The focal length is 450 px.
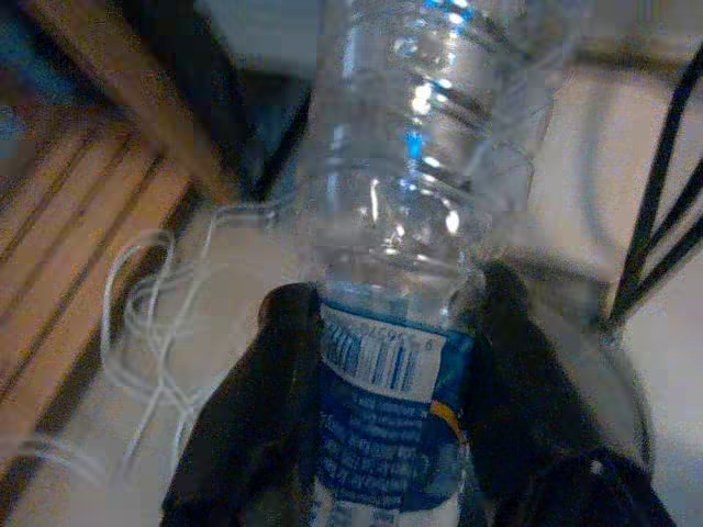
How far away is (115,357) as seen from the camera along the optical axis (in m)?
0.712

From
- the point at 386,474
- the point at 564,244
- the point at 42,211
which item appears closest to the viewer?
the point at 386,474

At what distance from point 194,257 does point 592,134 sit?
25.51 inches

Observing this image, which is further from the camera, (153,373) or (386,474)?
(153,373)

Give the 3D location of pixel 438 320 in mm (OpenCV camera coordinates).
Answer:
(14, 9, 73)

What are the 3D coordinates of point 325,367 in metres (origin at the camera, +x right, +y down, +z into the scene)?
(-0.005, 0.018, 0.076)

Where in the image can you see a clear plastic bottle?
[423,199]

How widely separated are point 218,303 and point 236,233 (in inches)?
5.01

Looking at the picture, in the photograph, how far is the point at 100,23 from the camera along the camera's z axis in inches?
18.24

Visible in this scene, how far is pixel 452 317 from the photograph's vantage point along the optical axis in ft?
0.242

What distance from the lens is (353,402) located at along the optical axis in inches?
2.88

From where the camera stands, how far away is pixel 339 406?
0.074 metres

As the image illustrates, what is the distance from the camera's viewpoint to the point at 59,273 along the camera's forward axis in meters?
0.664

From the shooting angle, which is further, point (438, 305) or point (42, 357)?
point (42, 357)

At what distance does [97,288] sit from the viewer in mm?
642

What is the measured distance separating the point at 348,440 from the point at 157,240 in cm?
68.0

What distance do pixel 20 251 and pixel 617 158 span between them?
907 millimetres

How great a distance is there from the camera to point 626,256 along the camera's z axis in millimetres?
529
